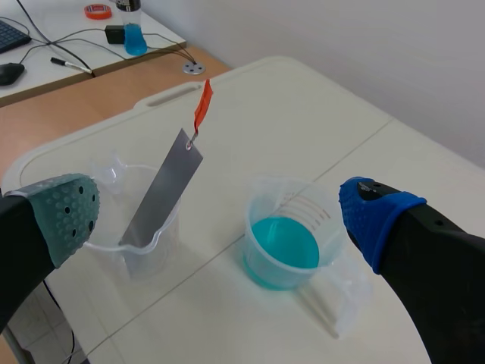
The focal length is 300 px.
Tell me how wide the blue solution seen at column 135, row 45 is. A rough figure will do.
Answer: Approximately 0.06 m.
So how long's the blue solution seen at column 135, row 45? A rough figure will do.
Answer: 0.09 m or so.
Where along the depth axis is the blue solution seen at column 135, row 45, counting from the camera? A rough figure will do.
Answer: 0.91 m, roughly.
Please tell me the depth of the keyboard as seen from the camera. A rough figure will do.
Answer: 0.87 m, roughly.
